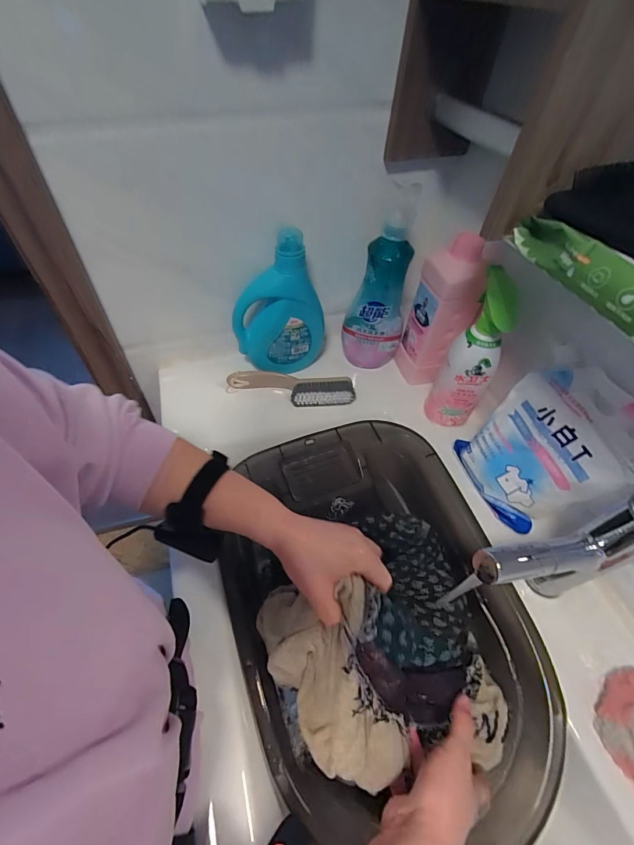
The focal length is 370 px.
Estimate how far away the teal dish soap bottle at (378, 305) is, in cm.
60.8
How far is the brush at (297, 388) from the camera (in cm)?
62.9
